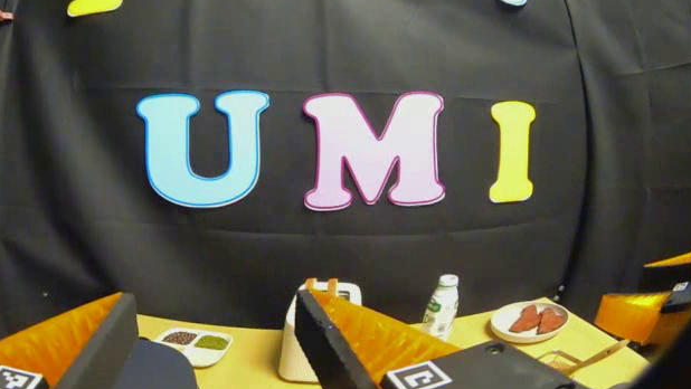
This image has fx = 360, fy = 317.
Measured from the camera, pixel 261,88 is 0.823 m away.
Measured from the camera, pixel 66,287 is 0.773 m away.
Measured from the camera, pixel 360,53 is 0.849 m away.
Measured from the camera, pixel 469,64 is 0.876 m away.
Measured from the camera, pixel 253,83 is 0.817 m away.
